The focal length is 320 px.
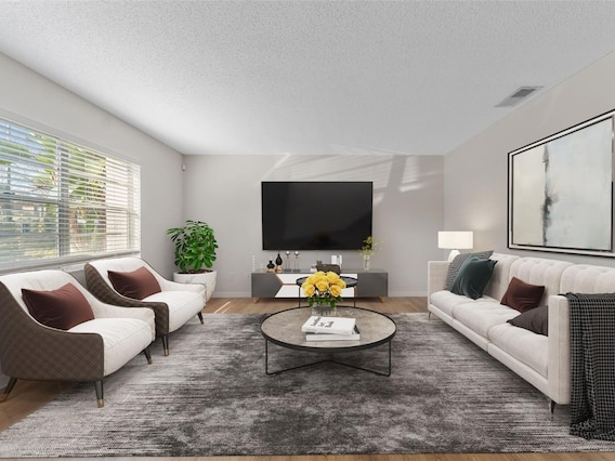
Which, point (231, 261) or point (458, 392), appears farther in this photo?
point (231, 261)

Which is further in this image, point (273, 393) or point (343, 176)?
point (343, 176)

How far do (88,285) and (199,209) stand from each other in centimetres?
275

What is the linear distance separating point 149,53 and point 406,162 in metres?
4.35

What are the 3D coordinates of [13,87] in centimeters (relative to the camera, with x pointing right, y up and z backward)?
(-232, 114, -265)

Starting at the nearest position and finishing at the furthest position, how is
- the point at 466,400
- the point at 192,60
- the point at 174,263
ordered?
1. the point at 466,400
2. the point at 192,60
3. the point at 174,263

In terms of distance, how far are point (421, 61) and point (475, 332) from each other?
2366 millimetres

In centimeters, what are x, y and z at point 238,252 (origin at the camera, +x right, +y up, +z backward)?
(-120, -39, -572)

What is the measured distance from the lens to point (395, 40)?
7.35 ft

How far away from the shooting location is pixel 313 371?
2634mm

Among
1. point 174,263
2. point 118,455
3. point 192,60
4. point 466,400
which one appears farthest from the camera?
point 174,263

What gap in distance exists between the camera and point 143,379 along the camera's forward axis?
2.59 m

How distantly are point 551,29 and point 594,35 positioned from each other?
357mm

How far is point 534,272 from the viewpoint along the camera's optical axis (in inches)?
112

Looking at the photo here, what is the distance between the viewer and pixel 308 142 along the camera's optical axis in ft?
16.0

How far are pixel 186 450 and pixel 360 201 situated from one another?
447 cm

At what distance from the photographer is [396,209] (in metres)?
5.67

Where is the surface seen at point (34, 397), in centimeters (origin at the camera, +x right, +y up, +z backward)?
(-192, -118, -236)

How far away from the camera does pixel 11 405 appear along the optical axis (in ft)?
7.45

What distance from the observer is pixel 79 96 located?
132 inches

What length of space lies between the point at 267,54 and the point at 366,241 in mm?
3704

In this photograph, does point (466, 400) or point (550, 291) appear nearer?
point (466, 400)

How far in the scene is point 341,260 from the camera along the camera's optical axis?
5.57 m
